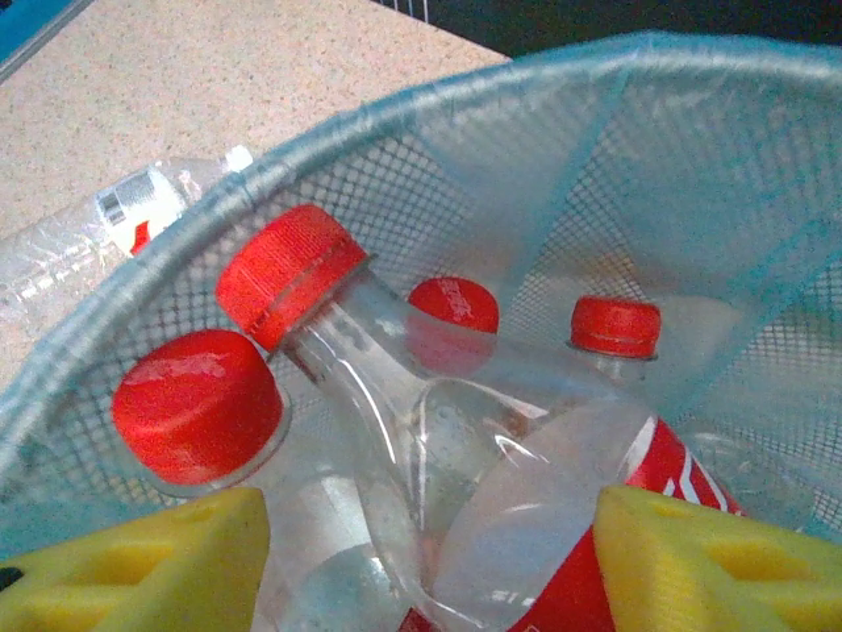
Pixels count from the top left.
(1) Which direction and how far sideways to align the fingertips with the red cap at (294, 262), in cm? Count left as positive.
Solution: 2.7
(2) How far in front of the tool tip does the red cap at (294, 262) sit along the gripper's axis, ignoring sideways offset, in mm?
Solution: 28
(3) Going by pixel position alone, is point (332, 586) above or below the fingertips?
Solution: below
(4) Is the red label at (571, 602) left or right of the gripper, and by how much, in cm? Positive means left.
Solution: -2.5
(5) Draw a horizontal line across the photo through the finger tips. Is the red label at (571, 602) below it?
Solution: yes
